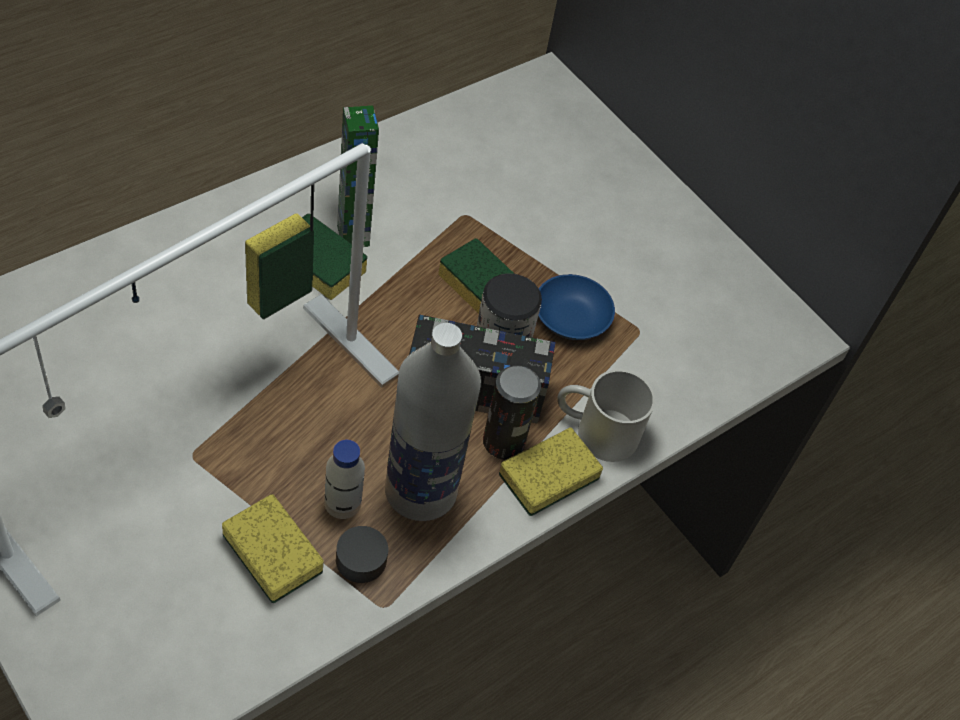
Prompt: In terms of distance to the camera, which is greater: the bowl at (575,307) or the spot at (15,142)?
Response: the spot at (15,142)

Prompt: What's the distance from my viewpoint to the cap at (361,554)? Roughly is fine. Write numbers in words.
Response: one hundred forty-eight centimetres

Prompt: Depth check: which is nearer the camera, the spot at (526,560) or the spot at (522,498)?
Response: the spot at (522,498)

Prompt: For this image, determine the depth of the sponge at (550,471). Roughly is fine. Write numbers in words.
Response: one hundred fifty-seven centimetres

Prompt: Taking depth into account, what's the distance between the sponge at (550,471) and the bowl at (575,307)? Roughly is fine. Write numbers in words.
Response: twenty-eight centimetres

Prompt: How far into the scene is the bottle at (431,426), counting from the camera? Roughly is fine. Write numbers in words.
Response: one hundred thirty-eight centimetres

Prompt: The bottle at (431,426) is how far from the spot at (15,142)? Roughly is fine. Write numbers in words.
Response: one hundred seventy-two centimetres

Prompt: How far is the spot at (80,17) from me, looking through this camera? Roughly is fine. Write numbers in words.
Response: two hundred ninety-seven centimetres

